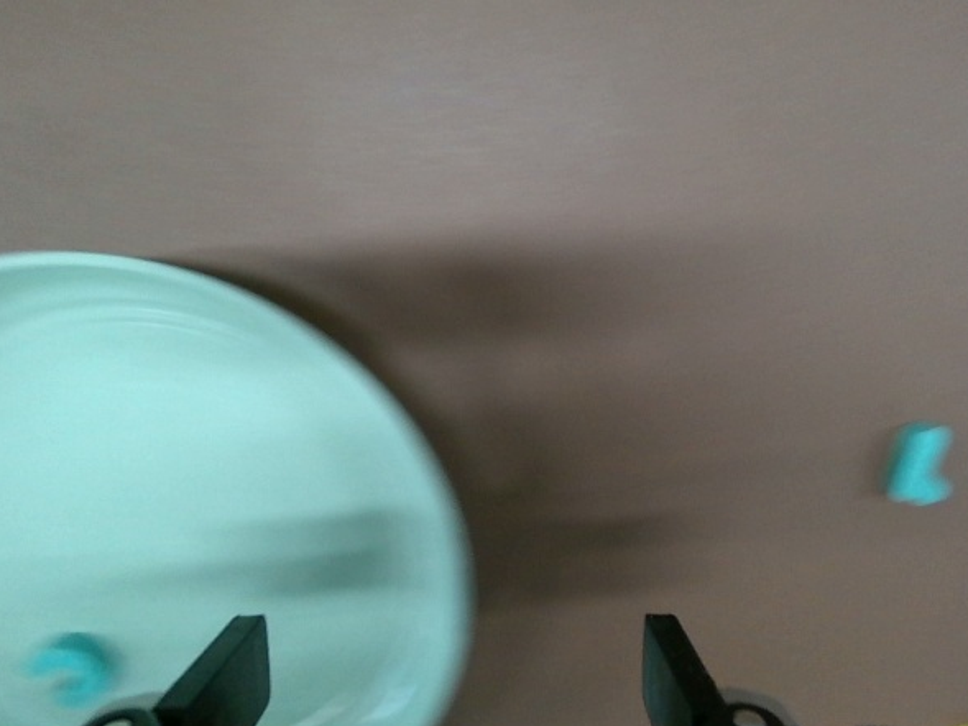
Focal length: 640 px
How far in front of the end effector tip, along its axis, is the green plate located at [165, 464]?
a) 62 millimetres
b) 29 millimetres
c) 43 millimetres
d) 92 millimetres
b
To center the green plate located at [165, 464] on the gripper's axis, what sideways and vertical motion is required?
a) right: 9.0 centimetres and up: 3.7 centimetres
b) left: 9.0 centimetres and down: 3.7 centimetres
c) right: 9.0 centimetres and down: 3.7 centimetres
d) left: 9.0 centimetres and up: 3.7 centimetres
d
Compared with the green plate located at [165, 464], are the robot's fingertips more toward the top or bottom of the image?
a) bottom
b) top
a
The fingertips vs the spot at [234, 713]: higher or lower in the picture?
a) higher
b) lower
a
